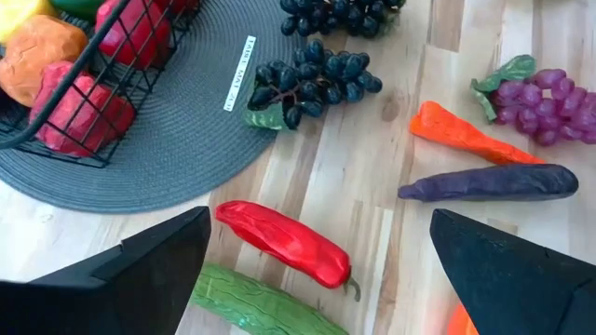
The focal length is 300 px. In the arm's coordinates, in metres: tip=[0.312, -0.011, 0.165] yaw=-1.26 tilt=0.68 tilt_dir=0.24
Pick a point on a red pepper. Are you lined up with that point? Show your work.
Red pepper: at (283, 244)
Spot straight below the gripper: (303, 251)
Gap right in the picture ~ -0.017 m
Gap up in the picture ~ 0.006 m
Picture right, in the arm's axes = (cos(yaw), sin(yaw)) = (cos(-1.26), sin(-1.26)) = (0.306, -0.952)
Picture up, in the arm's axes = (-sin(yaw), cos(yaw)) = (0.952, 0.306)
Move = gap right * picture right + gap up * picture up = -0.017 * (0.306, -0.952) + 0.006 * (0.952, 0.306) = (0.001, 0.018) m
Goal = tip + move = (0.312, -0.011) + (0.001, 0.018) = (0.313, 0.007) m
Distance to move = sqrt(0.001**2 + 0.018**2) = 0.018 m
Lined up (within 0.02 m)? 0.018 < 0.02, so yes
